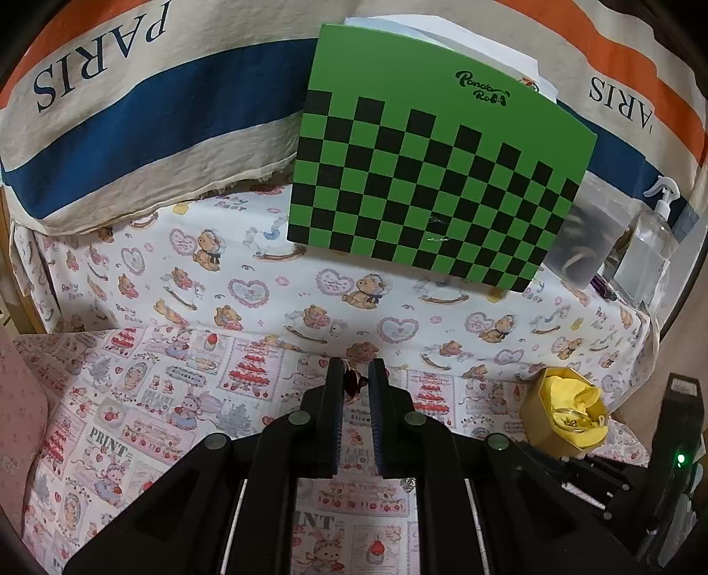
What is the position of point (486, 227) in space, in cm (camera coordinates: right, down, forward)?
(8.0, -4.1, 14.6)

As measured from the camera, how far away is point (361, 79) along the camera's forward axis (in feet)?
0.330

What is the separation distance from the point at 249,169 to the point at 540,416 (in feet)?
1.190

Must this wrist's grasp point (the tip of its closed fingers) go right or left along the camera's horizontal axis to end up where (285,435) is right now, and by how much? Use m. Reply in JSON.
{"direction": "left", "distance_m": 0.018}

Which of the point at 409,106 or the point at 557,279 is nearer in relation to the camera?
the point at 409,106

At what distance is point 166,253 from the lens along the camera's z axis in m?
0.195

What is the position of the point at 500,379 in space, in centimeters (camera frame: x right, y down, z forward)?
(17.4, 10.0, 27.6)

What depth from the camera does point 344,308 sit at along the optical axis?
0.731 feet

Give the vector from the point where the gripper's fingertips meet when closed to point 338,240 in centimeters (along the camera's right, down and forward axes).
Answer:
(-0.8, -6.7, 3.0)

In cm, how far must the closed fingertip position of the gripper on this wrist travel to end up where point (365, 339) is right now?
11.5

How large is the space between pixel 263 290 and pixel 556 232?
0.226 m

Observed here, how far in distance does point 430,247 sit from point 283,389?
0.171 m

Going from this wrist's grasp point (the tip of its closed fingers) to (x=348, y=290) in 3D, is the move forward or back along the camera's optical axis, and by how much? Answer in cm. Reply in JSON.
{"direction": "forward", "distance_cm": 8.0}

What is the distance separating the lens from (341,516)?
0.146 meters

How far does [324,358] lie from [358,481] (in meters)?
0.121

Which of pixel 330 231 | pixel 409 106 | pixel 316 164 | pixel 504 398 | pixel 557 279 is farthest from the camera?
pixel 504 398

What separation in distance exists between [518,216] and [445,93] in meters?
0.085

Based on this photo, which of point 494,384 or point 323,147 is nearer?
point 323,147

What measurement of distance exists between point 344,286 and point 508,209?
0.424 ft

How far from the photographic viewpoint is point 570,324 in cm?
22.1

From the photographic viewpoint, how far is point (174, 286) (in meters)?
0.219

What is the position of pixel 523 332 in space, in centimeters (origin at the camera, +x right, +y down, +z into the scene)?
(16.9, 3.7, 22.9)

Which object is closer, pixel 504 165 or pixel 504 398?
pixel 504 165

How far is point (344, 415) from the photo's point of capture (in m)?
0.220

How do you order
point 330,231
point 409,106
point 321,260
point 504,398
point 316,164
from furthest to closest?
point 504,398 → point 321,260 → point 330,231 → point 316,164 → point 409,106

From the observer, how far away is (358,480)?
0.175m

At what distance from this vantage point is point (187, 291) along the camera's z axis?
8.71 inches
